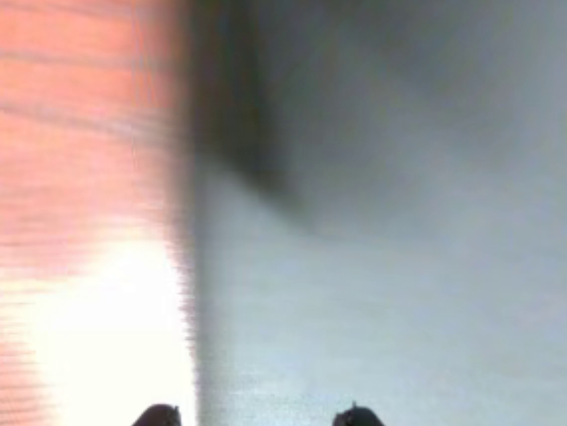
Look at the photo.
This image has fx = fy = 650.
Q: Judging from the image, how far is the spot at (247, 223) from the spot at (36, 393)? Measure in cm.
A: It comes to 9.3 cm.
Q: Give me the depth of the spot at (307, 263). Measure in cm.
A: Somewhere near 21.1 cm.
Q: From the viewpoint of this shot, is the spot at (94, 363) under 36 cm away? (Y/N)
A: Y
